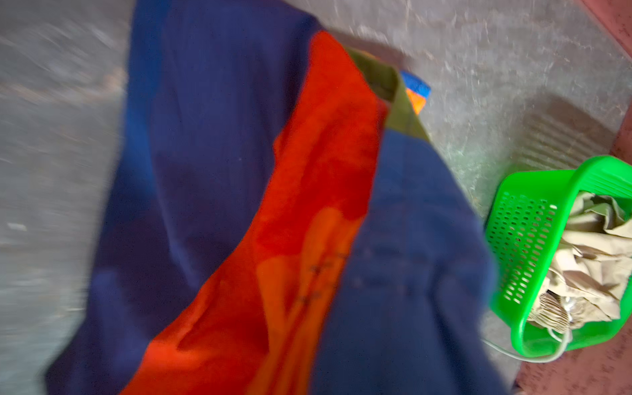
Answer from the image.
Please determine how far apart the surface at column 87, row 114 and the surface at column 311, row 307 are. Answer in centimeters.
20.9
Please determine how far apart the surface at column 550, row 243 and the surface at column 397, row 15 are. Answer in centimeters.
30.4
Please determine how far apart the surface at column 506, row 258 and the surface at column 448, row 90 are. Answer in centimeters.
23.5
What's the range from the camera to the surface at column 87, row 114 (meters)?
0.166
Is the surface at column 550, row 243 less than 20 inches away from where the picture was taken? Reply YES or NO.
YES.
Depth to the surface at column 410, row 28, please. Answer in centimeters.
24.6
